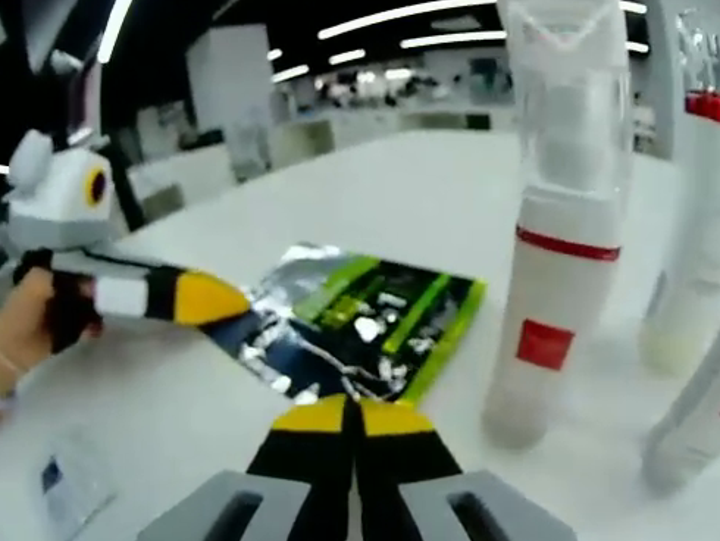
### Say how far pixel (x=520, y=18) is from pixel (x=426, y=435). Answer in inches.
6 inches.

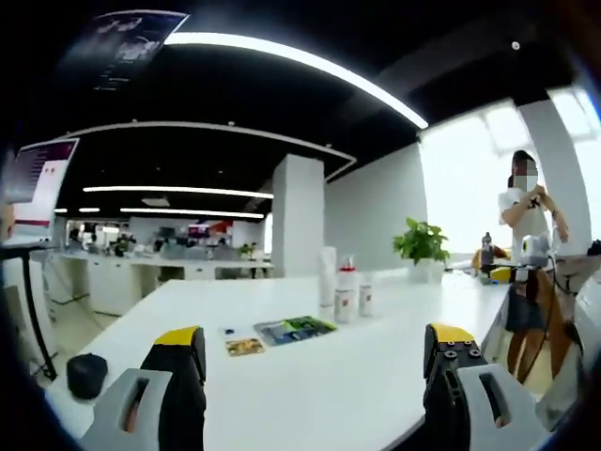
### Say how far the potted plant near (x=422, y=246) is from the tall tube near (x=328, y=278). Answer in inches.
31 inches.

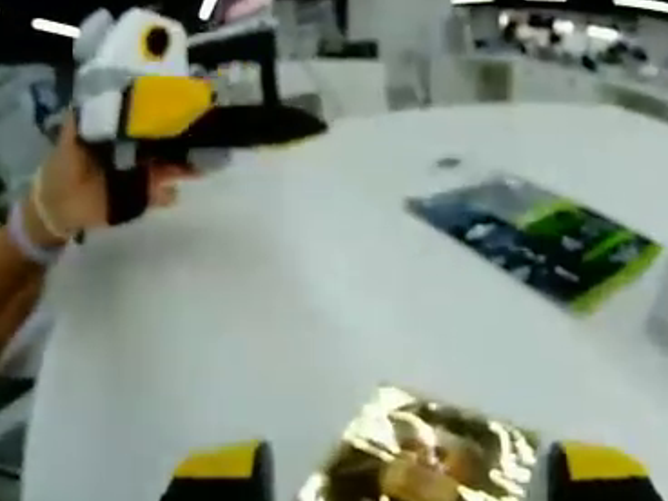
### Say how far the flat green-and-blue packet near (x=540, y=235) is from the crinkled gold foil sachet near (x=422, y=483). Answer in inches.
7 inches.

